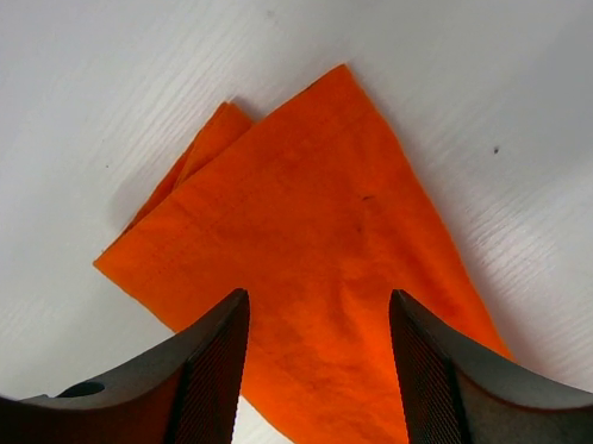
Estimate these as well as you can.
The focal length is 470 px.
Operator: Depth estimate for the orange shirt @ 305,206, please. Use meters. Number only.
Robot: 0.197
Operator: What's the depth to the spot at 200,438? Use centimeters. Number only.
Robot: 8.9
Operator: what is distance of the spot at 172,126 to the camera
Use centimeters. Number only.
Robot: 20.4
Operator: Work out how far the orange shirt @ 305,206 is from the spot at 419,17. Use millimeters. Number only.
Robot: 83
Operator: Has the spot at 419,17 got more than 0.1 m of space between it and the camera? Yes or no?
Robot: yes
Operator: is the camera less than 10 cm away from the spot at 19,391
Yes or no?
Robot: no
